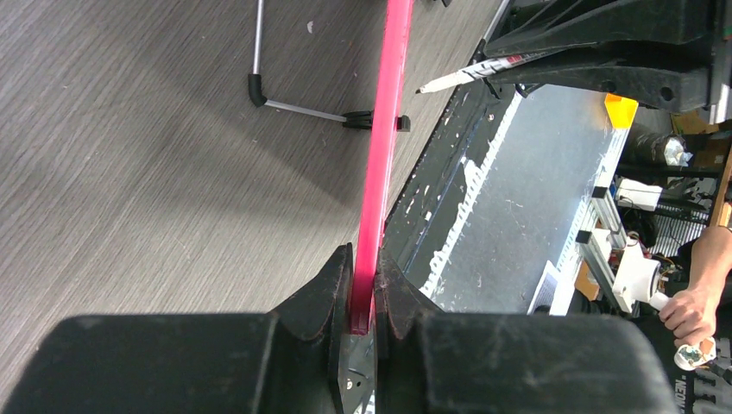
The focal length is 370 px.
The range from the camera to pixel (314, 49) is 338 millimetres.
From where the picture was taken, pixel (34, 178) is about 226 millimetres away.
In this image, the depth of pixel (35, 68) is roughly 220 millimetres.
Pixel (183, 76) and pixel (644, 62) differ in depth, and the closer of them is pixel (644, 62).
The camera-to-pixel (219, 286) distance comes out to 310 millimetres.
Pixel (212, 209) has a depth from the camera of 298 millimetres.
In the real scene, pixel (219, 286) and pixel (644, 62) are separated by 323 millimetres, point to point.
